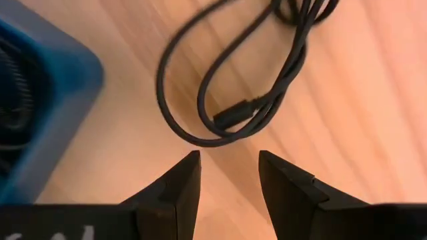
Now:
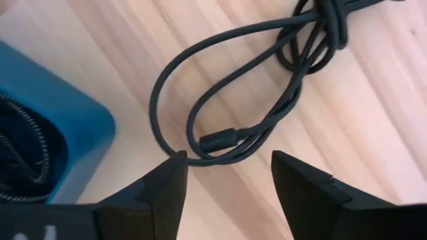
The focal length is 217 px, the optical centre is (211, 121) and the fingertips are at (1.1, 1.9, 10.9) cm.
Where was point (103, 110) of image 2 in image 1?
[88, 53]
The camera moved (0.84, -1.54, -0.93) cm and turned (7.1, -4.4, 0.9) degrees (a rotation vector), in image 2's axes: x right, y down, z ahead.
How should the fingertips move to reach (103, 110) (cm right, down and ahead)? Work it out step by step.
Match in image 1: (88, 53)
Lens distortion: small
Corrected for the turn = (88, 53) rotated by (-7.1, 4.4, -0.9) degrees = (112, 85)
Disparity in y = 85 - 110 = -25 px
Pixels from centre = 85 - 121 = -36 px
Depth = (focal length * move down - pixels from centre * move ahead) / disparity = (217 * (-1.54) - (-36) * (-0.93)) / (-25) = (-334.18 - 33.48) / (-25) = -367.66 / (-25) = 14.7 cm
Right of the camera = (x - centre x) * depth / focal length = (103 - 211) * 14.7 / 217 = -7.3 cm
Down from the camera = (y - centre y) * depth / focal length = (110 - 121) * 14.7 / 217 = -0.7 cm
Offset = (right, down, depth) - fingertips = (-7.3, -0.7, 14.7) - (1.1, 1.9, 10.9) = (-8.4, -2.6, 3.8) cm
If I closed now, would that point be between the fingertips? no
